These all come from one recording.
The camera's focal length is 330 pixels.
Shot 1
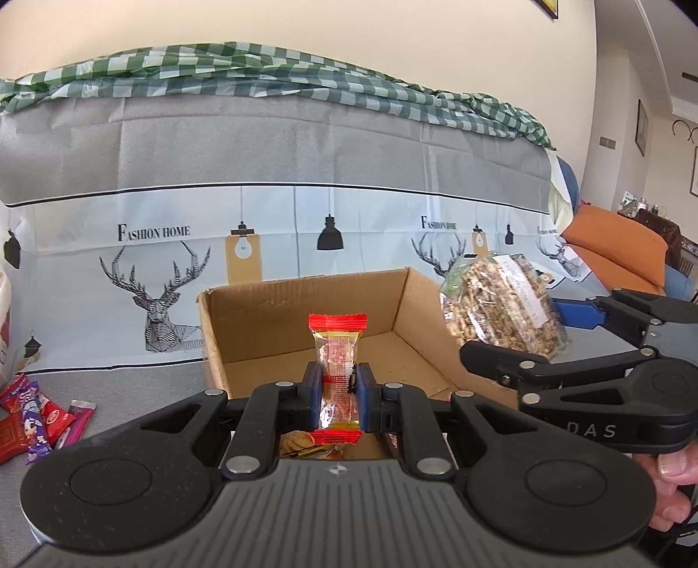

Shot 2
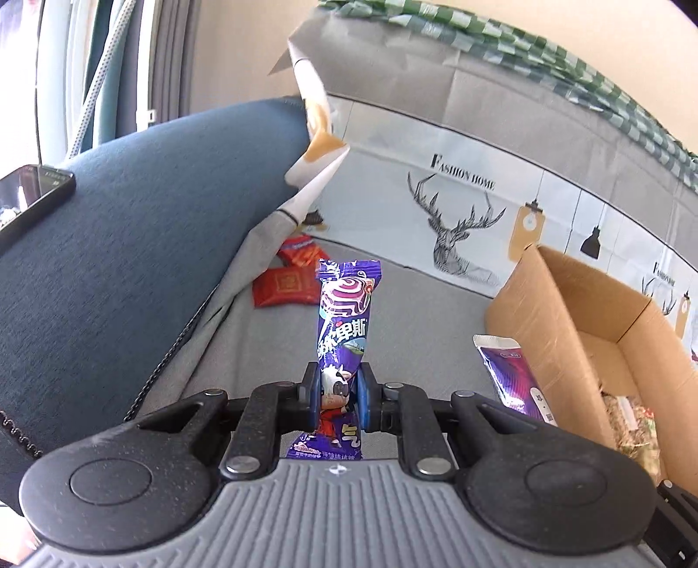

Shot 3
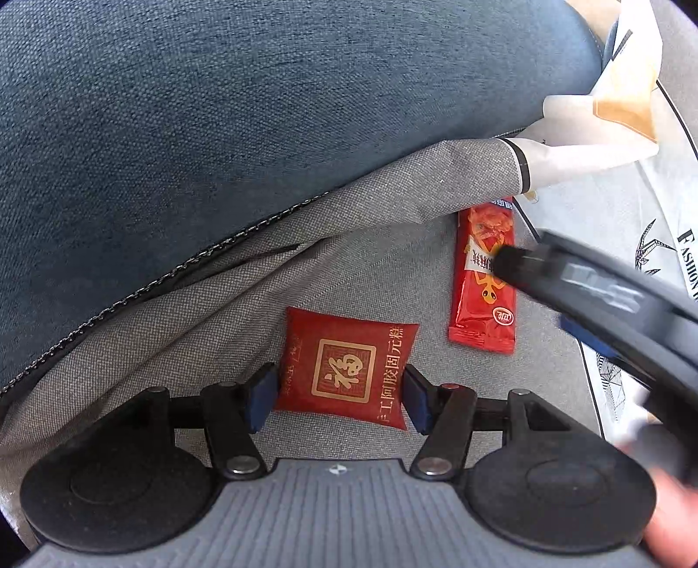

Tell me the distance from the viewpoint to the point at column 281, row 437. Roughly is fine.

16 cm

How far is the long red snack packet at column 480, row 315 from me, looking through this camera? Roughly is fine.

21 cm

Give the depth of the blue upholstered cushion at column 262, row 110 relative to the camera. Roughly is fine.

7 cm

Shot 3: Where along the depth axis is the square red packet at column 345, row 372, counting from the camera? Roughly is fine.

14 cm

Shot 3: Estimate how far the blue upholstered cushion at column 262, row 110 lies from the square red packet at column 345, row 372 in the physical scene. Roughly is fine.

11 cm

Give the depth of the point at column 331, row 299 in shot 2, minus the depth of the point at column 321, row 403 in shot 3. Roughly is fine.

3 cm

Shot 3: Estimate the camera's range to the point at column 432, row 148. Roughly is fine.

15 cm

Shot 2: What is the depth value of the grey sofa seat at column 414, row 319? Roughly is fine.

39 cm

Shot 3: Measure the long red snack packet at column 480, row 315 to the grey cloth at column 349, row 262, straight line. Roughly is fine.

10 cm

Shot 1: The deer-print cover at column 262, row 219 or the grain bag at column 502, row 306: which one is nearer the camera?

The grain bag

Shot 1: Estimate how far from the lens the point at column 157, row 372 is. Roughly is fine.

36 cm

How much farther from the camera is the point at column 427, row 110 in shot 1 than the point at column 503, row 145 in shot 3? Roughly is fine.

53 cm

